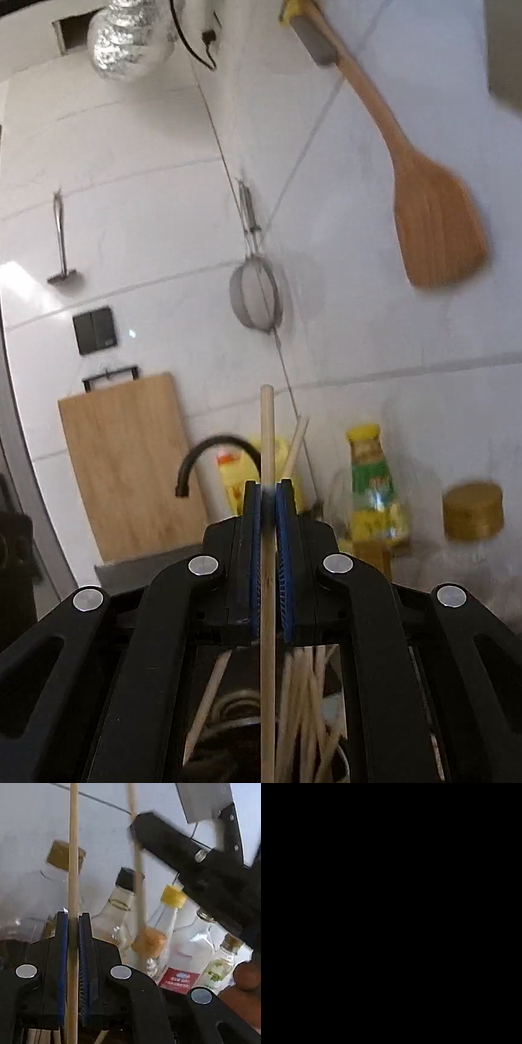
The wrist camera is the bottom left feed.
Which of the two, the point at [200, 833] or the point at [45, 973], is further from the camera?
the point at [200, 833]
Please report the distance between the lens and the point at [99, 962].
9 centimetres
Distance of the point at [86, 840] relative to the point at [66, 943]?
25 centimetres
Estimate depth: the point at [66, 943].
10 centimetres
How far is it from the point at [45, 973] over to the point at [19, 864]?
27 centimetres
